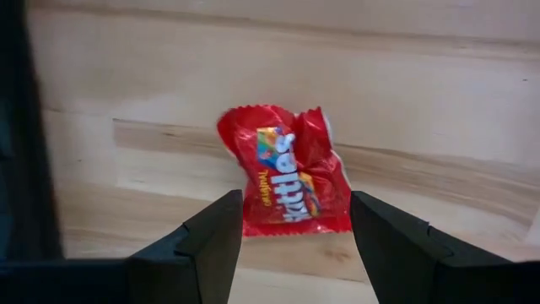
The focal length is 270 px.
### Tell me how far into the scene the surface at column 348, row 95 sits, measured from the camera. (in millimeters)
137 millimeters

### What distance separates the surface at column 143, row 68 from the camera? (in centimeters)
14.6 centimeters

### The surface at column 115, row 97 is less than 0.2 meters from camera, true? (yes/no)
yes

